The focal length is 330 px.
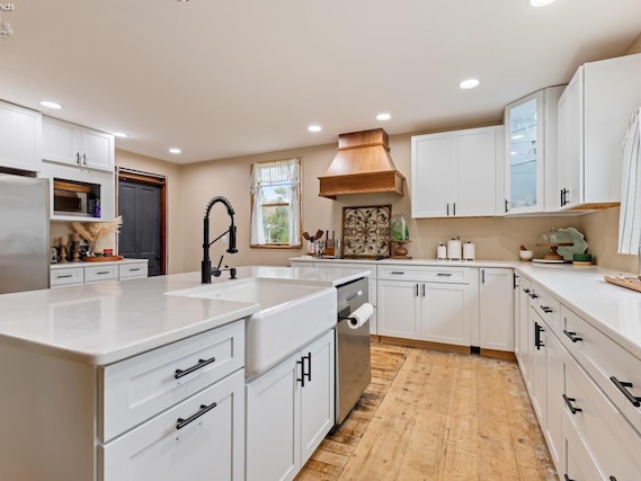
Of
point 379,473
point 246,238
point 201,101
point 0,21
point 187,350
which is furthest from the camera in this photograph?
point 246,238

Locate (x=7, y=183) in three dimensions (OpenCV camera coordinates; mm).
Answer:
(-2711, -499, 2920)

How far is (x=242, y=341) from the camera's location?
114 cm

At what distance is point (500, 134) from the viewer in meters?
3.27

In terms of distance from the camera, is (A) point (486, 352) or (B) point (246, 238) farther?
(B) point (246, 238)

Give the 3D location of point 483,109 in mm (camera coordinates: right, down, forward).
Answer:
(1656, -1321, 3236)

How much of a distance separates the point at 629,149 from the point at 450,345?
2217mm

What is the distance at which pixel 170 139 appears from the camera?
4.22 meters

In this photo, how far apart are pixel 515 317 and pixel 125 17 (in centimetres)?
367

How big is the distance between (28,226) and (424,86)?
3713mm

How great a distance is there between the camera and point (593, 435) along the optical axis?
3.42 ft

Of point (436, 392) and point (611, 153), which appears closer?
point (611, 153)

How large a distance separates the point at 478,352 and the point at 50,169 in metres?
4.81

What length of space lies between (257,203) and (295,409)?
148 inches

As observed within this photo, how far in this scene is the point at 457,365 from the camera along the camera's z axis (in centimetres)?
297

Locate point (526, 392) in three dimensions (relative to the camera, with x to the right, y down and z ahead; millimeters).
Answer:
(1551, 1142, 2391)

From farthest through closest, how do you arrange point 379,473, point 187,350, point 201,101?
1. point 201,101
2. point 379,473
3. point 187,350

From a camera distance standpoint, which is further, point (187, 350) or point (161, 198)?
point (161, 198)

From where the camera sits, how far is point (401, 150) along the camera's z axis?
158 inches

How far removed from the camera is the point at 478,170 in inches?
133

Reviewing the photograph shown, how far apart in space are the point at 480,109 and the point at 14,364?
376cm

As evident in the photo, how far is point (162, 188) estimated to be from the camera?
536 centimetres

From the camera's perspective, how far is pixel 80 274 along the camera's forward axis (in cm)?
352
